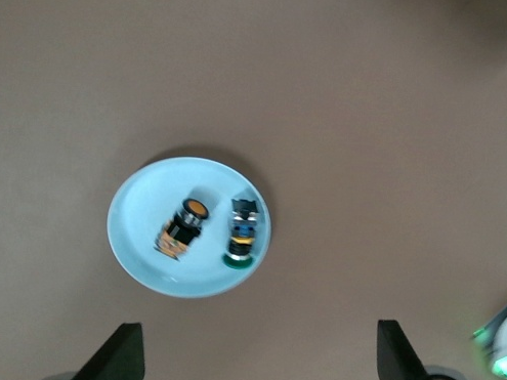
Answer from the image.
object width the light blue plate near column 146, row 200 (cm):
18.7
measured depth of the light blue plate near column 146, row 200 (cm):
45.9
